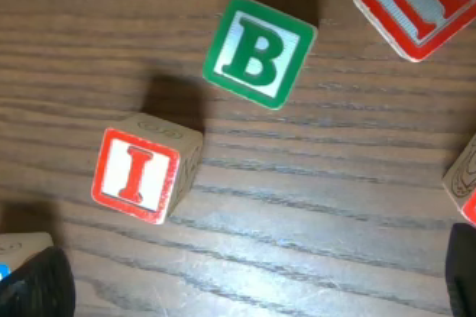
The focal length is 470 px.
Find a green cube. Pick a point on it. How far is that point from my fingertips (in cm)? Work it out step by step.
Where the fingertips would meet: at (243, 276), depth ≈ 9.5 cm
Green cube: at (264, 39), depth ≈ 15.3 cm
Forward = object depth − fingertip depth = 15.3 − 9.5 = 5.8 cm
Right of the fingertips ≈ 0.7 cm
Down from the fingertips ≈ -5.6 cm
Total distance = √(forward² + right² + down²) = √(5.8² + 0.7² + (-5.6)²) = 8.1 cm
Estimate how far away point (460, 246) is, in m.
0.088
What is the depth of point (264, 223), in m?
0.195
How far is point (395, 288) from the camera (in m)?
0.189
